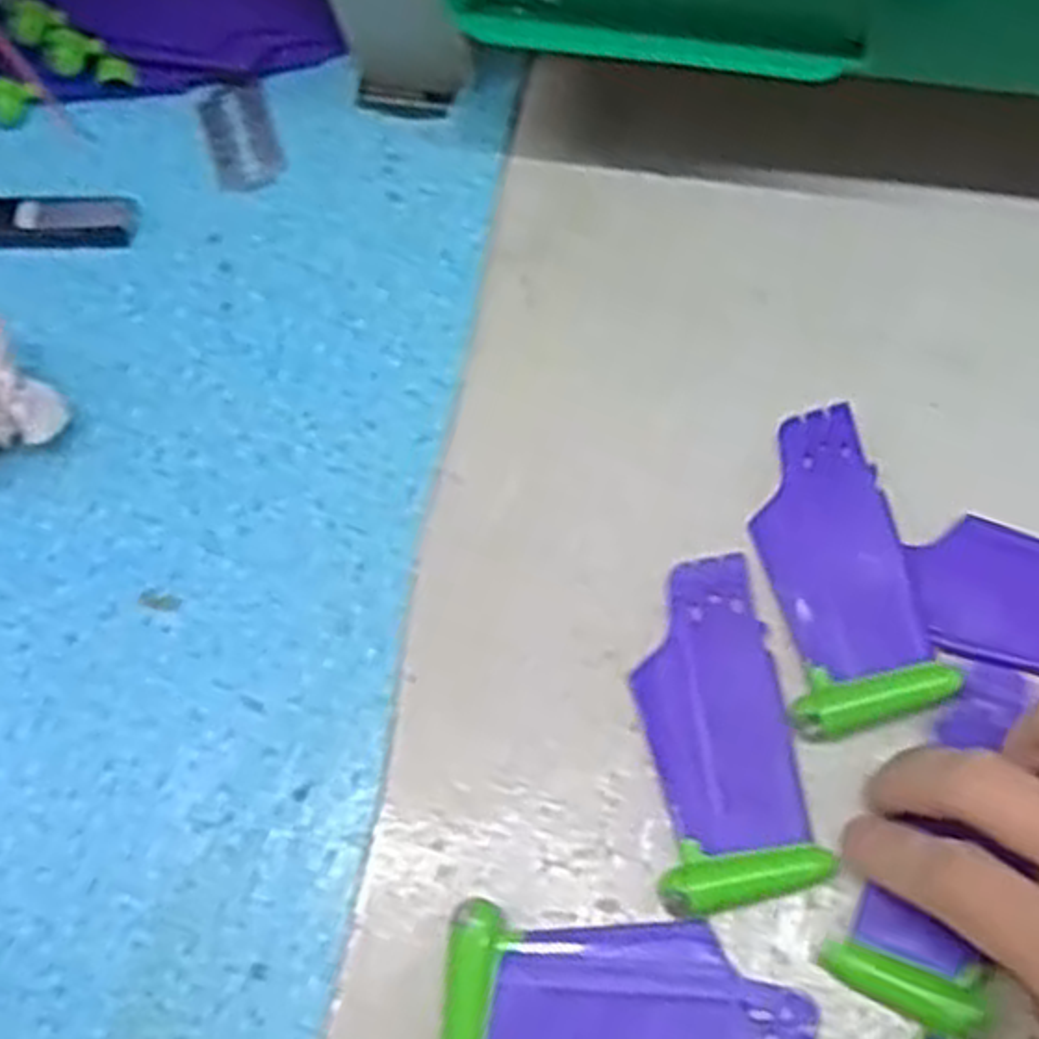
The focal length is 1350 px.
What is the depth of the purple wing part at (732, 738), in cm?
35.6
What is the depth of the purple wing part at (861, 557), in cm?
36.9
